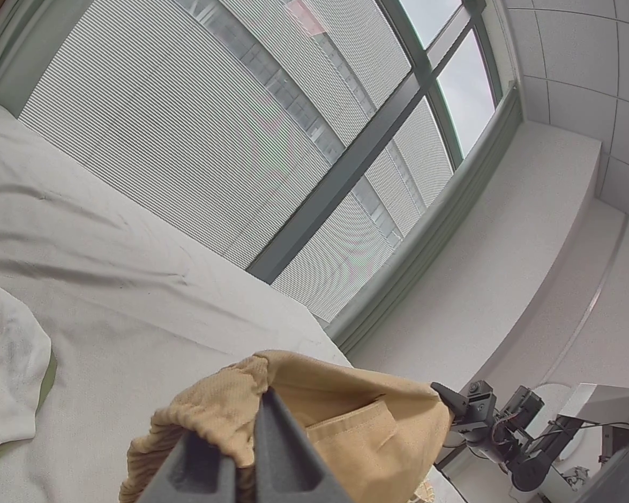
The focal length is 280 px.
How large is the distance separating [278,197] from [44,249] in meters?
1.18

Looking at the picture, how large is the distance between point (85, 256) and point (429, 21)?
2.25 m

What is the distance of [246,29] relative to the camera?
94.2 centimetres

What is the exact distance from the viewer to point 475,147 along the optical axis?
6.632 feet

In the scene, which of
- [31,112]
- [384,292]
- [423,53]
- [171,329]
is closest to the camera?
[171,329]

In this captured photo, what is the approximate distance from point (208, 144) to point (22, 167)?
77.3 centimetres

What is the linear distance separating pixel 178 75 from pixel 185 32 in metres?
0.18

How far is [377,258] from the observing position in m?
1.97

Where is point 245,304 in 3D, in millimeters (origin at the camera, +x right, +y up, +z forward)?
(-224, -177, 893)

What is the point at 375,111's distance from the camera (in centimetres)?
155.5

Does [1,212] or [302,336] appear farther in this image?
[302,336]

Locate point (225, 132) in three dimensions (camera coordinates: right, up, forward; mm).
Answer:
(-368, 524, 1098)

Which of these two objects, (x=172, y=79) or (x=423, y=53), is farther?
(x=423, y=53)

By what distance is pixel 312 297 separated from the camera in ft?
5.81

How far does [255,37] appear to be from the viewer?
3.211 feet

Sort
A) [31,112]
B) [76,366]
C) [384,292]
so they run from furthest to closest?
[384,292], [31,112], [76,366]

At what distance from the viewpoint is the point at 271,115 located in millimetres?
1191

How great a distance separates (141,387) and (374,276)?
69.51 inches

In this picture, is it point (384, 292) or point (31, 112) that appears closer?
point (31, 112)

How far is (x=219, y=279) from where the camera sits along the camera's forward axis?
0.91 m

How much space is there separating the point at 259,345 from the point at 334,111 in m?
1.22

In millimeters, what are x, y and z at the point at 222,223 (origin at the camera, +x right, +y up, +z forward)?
(-444, 137, 1292)

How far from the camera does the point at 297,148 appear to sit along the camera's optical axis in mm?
1360
